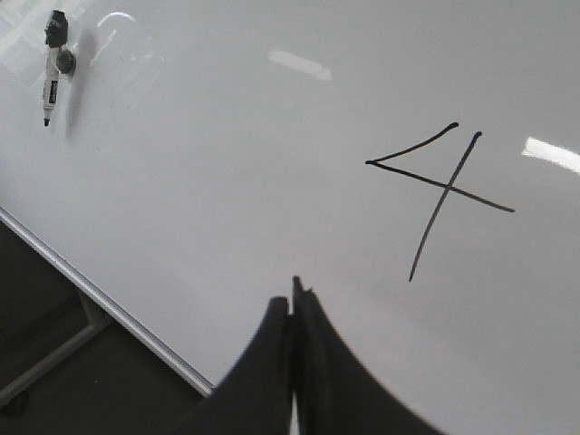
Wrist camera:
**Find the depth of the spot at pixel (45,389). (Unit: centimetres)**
117.3 centimetres

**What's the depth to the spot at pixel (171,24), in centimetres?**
47.4 centimetres

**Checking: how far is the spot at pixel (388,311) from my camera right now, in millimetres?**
372 millimetres

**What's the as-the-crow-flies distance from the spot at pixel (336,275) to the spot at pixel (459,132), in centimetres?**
15.5 centimetres

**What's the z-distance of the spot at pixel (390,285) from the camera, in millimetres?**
370 millimetres

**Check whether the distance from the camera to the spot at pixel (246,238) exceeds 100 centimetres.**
No

